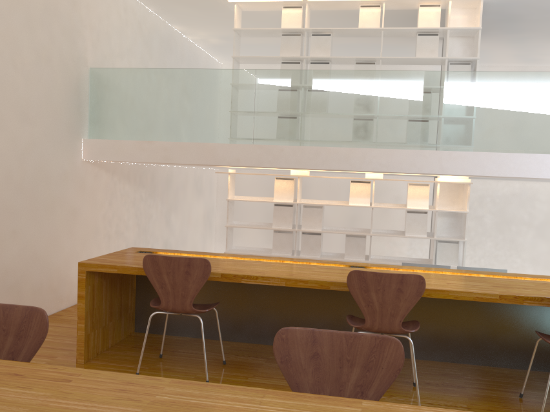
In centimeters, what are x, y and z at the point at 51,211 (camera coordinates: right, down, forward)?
(-218, 5, 557)

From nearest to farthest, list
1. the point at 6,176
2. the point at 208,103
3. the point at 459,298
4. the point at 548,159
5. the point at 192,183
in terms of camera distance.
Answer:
the point at 459,298
the point at 6,176
the point at 548,159
the point at 208,103
the point at 192,183

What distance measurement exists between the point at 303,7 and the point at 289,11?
22cm

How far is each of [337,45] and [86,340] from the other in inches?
283

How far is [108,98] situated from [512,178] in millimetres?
4709

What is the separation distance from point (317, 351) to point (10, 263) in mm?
4044

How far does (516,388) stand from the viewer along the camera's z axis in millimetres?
3267

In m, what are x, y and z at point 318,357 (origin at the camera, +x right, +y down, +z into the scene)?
(0.13, 0.46, 1.72)

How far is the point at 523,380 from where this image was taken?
340 cm

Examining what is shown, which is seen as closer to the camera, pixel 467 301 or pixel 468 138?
pixel 467 301

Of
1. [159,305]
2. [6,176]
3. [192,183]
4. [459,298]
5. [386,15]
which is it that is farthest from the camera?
[192,183]

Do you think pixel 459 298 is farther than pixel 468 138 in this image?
No

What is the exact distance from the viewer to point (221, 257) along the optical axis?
12.5 ft

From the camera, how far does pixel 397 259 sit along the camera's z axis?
7.08 meters

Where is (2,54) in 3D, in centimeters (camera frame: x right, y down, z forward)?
(-225, -125, 474)

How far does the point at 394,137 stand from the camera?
5637mm

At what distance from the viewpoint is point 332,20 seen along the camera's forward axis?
789 centimetres

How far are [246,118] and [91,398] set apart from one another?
4731 mm

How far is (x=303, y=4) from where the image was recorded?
6927mm

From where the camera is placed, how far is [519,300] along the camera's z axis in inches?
114

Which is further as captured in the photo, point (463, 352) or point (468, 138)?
point (468, 138)

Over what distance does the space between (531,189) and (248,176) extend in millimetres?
5234

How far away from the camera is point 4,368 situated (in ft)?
5.01
